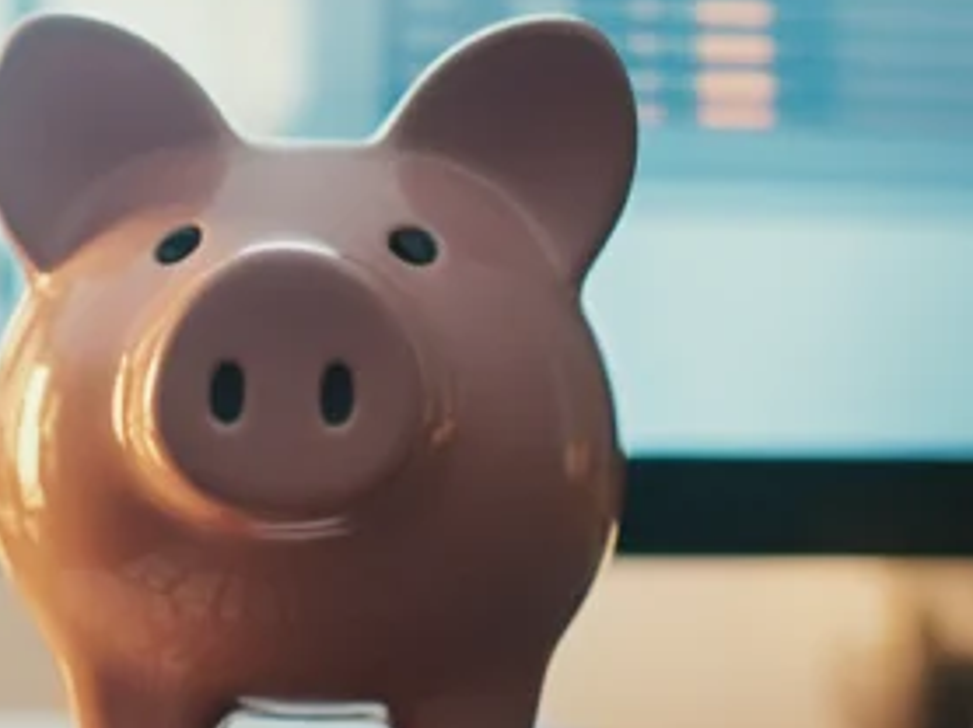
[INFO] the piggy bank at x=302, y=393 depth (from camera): 0.770 m
